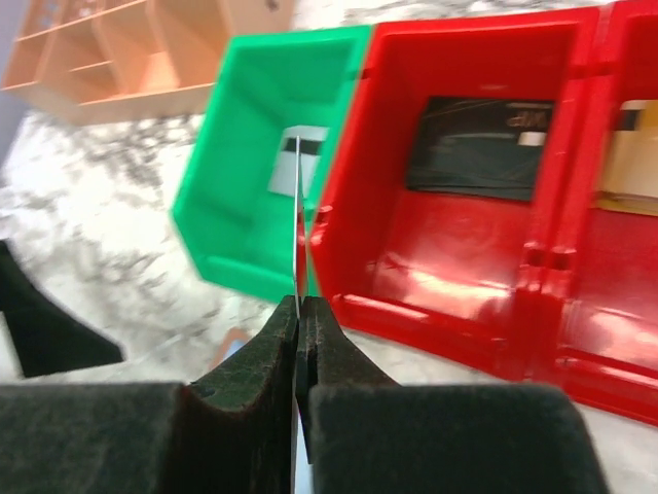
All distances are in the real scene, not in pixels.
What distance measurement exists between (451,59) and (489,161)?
0.217 ft

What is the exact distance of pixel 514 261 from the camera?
10.53 inches

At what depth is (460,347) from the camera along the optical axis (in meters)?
0.23

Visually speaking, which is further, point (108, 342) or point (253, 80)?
point (253, 80)

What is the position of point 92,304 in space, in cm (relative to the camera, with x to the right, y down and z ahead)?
(-24.7, 5.9, 45.9)

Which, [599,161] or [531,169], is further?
[531,169]

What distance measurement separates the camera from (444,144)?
298 millimetres

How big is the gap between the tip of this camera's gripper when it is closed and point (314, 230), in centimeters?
10.5

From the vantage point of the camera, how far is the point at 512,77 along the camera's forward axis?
0.26 meters

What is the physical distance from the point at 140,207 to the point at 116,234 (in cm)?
4.2

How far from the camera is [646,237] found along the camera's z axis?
9.36 inches

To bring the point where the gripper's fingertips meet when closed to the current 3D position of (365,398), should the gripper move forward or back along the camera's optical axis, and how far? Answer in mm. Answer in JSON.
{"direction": "back", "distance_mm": 116}

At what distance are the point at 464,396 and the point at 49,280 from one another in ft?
1.91

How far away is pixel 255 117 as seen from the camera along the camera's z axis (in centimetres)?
35.1

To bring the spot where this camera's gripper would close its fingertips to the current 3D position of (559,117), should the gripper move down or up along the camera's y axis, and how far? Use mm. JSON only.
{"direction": "up", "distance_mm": 77}

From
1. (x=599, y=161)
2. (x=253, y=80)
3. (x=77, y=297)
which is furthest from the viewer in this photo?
(x=77, y=297)

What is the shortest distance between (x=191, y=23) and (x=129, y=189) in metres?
0.19

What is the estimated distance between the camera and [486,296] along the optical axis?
0.27 metres

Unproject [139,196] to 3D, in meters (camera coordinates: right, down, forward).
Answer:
(-0.199, -0.053, 0.466)

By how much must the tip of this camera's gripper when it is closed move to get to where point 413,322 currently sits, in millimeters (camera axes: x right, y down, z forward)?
(55, 22, 96)

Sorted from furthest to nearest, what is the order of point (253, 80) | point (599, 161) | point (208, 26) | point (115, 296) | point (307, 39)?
1. point (115, 296)
2. point (208, 26)
3. point (253, 80)
4. point (307, 39)
5. point (599, 161)

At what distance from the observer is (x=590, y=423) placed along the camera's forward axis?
9.08 inches

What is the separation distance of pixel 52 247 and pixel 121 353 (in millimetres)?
286

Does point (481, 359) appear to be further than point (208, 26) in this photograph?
No

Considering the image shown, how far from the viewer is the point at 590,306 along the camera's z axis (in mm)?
242

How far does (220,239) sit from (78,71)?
28.5 centimetres

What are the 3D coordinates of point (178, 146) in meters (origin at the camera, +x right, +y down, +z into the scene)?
(-0.154, -0.102, 0.454)
